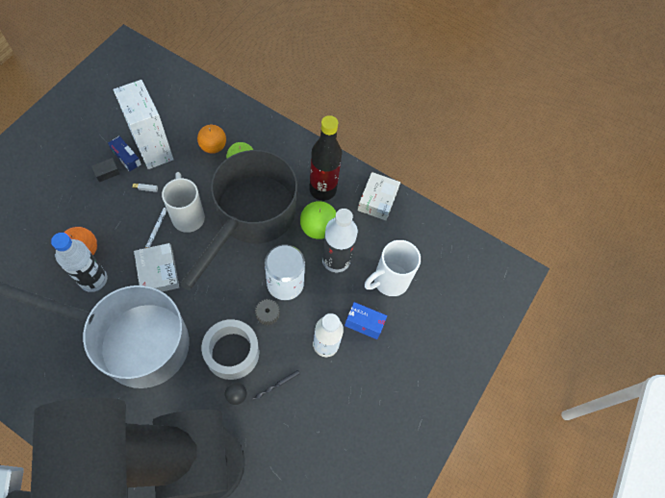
1. Estimate, in the real 3D scene, the distance from the can at (285,272) to the bottle at (339,241).
(1) 11.3 centimeters
(2) 5.2 centimeters
1
2. What distance is there between the box at (144,123) and the spot at pixel (345,267)?
(1) 11.4 centimeters
(2) 100.5 centimeters
(3) 48.7 centimeters
(4) 23.6 centimeters
3
3. Checking: how far is the block at (105,169) from the spot at pixel (421,430)?
(1) 83.5 centimeters
(2) 29.2 centimeters
(3) 49.4 centimeters
1
4. Not the pixel distance, the real one: how far is the spot at pixel (105,336) from the spot at pixel (259,485)?
(1) 56.3 centimeters
(2) 28.6 centimeters
(3) 79.0 centimeters
(4) 40.1 centimeters
4
5. What's the depth to the spot at pixel (259,485)?
(1) 200.3 centimeters
(2) 97.9 centimeters
(3) 140.0 centimeters
(4) 286.4 centimeters
2
6. If I'm looking through this camera, how far away is the can at (285,272)?
(1) 103.4 centimeters
(2) 166.8 centimeters
1
